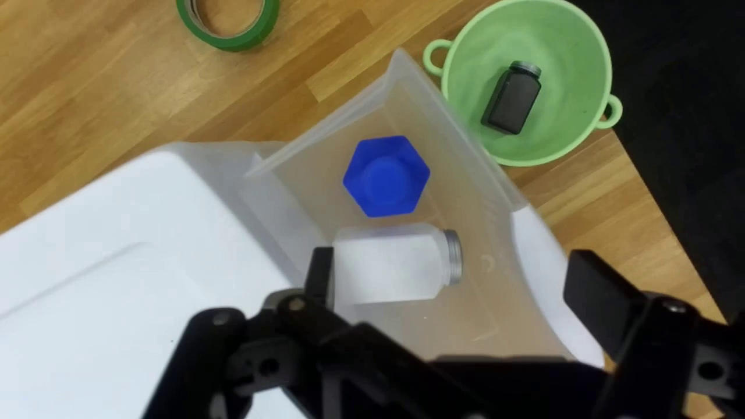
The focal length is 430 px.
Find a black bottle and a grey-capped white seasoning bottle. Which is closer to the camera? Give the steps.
Black bottle: pixel (514, 100), depth ~ 42.2 cm
Grey-capped white seasoning bottle: pixel (387, 265), depth ~ 21.9 cm
Depths: 21.9 < 42.2
Closer: grey-capped white seasoning bottle
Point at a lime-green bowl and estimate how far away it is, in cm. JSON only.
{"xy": [570, 93], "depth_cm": 44.7}
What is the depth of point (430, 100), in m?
0.18
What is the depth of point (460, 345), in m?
0.27
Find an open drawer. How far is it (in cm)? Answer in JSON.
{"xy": [477, 313], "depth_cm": 26.4}
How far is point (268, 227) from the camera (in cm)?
19.2
